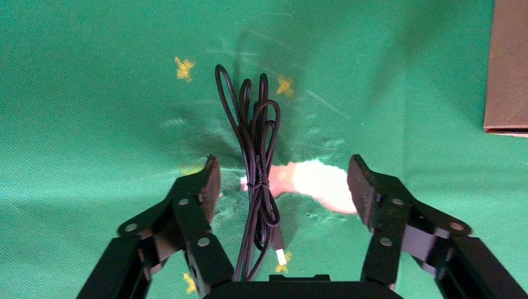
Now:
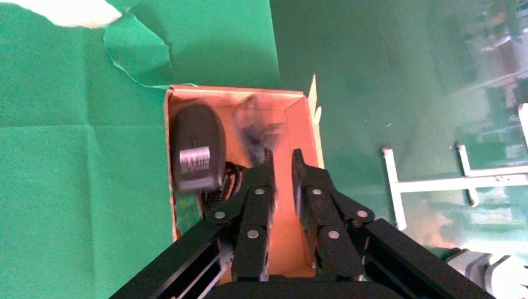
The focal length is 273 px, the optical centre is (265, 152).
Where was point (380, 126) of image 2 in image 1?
out of view
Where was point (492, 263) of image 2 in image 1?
out of view
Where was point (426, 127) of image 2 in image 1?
out of view
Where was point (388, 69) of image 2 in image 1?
out of view
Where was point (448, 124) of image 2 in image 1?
out of view
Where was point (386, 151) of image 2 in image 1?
out of view
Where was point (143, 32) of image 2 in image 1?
out of view
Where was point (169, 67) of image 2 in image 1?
out of view
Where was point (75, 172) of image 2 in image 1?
out of view
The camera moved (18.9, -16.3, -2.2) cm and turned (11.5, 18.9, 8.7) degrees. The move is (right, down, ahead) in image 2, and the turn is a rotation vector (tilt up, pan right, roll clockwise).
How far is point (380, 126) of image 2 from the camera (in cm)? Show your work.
Same point in image 1: out of view, so can't triangulate
Depth by eye ≈ 171.8 cm
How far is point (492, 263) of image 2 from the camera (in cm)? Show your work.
Same point in image 1: out of view, so can't triangulate
Depth by eye ≈ 160.2 cm
